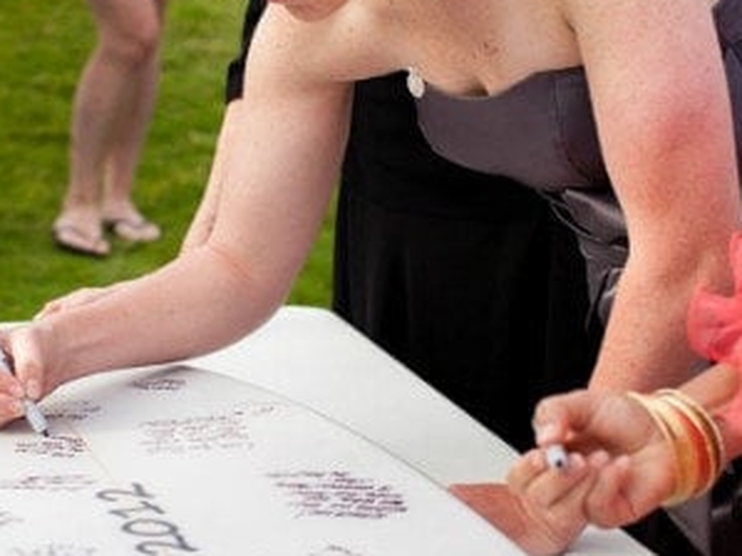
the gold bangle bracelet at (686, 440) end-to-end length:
0.07 m
